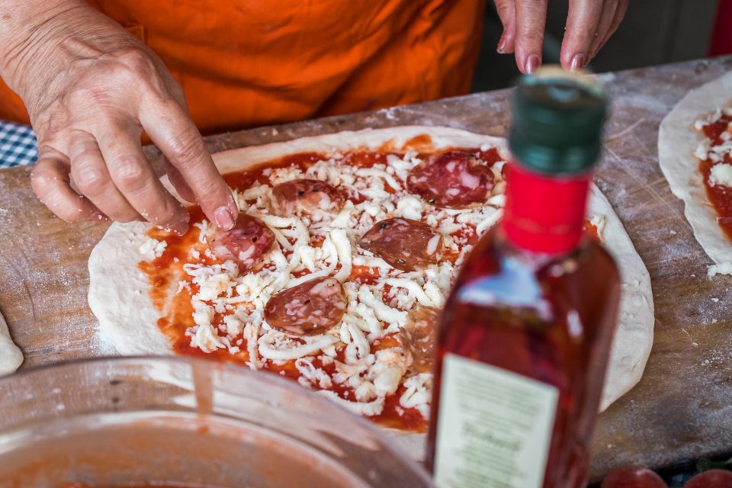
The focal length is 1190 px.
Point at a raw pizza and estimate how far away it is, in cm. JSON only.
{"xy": [337, 268], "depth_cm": 70.3}
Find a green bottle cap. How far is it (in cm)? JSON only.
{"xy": [558, 121], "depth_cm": 40.9}
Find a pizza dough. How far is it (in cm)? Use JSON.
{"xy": [142, 317], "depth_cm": 66.8}
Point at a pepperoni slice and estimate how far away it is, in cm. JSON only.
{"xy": [451, 180], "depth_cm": 75.6}
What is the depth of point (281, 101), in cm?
86.3
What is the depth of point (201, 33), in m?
0.81
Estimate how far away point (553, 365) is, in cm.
44.2
